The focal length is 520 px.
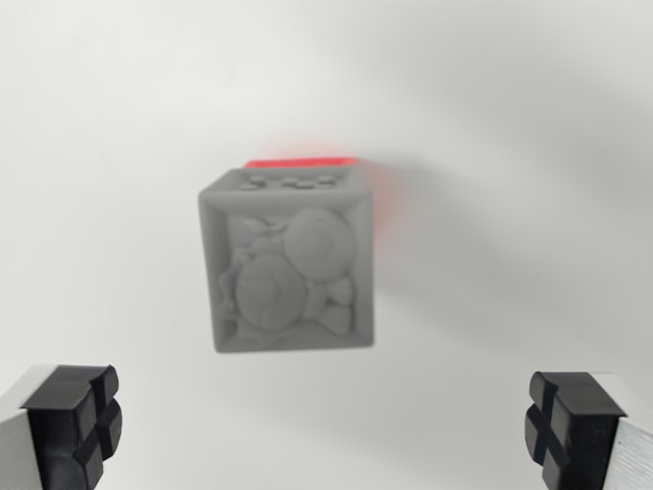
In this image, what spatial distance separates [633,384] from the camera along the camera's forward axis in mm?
296

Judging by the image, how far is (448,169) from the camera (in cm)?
26.3

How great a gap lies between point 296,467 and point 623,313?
0.206 m

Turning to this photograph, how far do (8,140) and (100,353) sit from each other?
0.398 ft

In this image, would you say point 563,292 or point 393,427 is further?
point 393,427

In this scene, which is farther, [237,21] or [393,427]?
[393,427]

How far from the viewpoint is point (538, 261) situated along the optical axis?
276 millimetres

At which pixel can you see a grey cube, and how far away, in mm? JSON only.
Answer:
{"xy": [290, 261], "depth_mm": 168}

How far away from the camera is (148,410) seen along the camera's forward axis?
0.987 ft

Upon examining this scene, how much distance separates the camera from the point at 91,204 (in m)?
0.268

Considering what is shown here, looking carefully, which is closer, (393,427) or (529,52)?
(529,52)

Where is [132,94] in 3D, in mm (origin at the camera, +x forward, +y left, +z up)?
(254, 99, 74)

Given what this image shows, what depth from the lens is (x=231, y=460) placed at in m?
0.310

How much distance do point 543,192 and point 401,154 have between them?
0.249 ft

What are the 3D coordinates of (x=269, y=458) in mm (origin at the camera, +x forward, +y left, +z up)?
(310, 39, -127)

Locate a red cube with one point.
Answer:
(306, 163)

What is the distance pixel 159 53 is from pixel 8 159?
0.095 m

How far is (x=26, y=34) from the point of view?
24.7 cm

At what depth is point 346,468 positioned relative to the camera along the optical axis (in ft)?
1.021
